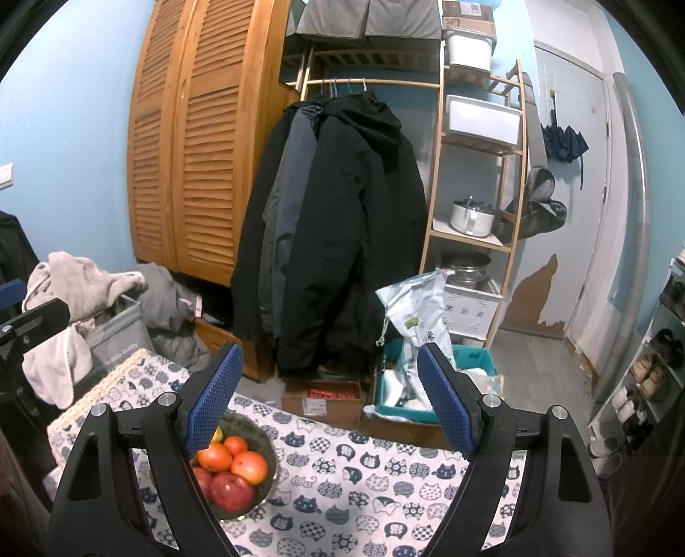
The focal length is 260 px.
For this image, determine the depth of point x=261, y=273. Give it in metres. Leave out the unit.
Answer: 0.699
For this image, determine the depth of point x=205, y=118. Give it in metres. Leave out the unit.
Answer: 0.683
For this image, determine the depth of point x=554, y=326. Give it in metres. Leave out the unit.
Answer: 1.374
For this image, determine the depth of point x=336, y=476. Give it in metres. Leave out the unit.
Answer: 0.363
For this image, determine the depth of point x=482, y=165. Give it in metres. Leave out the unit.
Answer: 0.870
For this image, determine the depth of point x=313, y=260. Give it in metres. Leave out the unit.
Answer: 0.624
